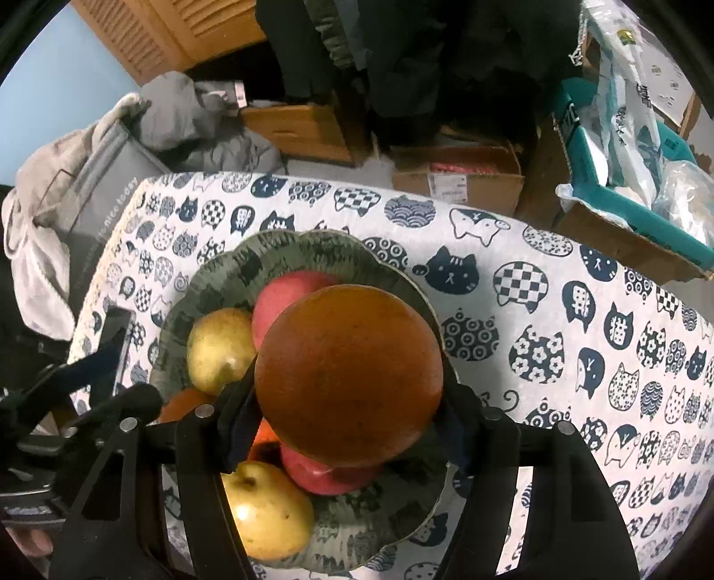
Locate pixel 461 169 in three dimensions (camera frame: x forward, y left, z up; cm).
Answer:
(52.4, -25.4, 26.0)

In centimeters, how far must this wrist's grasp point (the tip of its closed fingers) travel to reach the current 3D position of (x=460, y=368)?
8.1

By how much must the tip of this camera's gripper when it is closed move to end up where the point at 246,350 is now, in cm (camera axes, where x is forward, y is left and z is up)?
(3.8, 6.5, -0.4)

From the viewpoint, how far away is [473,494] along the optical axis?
0.151ft

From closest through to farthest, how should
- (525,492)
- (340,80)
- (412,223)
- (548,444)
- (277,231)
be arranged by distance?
(548,444) < (525,492) < (412,223) < (277,231) < (340,80)

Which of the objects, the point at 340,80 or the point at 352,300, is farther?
the point at 340,80

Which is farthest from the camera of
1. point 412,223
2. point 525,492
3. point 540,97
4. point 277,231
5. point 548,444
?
point 540,97

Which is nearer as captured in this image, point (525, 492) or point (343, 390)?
point (343, 390)

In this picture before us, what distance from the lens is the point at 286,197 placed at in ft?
0.80

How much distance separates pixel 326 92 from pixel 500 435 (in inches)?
19.73

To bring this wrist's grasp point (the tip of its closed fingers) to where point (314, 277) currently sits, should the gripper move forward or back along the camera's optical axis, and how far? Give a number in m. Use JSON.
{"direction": "forward", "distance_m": 0.034}

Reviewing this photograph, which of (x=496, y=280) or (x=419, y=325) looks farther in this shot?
(x=496, y=280)

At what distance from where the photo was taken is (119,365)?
0.26m

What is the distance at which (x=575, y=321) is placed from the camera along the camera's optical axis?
13.7cm

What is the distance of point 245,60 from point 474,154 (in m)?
0.69

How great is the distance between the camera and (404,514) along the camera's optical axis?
133mm

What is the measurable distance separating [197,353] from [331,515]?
155mm

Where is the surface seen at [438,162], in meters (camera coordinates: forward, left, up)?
(0.549, -0.209, 0.283)

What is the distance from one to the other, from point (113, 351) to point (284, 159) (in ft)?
2.43

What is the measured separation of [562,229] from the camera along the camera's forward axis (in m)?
0.29

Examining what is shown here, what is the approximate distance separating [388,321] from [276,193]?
0.686 feet

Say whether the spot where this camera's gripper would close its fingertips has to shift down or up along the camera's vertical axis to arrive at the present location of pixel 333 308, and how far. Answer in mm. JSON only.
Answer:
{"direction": "up", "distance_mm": 30}

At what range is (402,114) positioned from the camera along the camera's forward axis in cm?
33.2

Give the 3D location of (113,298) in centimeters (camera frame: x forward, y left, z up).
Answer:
(30.0, 34.2, -1.4)

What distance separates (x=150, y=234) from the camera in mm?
306

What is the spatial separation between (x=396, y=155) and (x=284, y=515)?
66.4 cm

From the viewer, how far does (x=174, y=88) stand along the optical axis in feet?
1.44
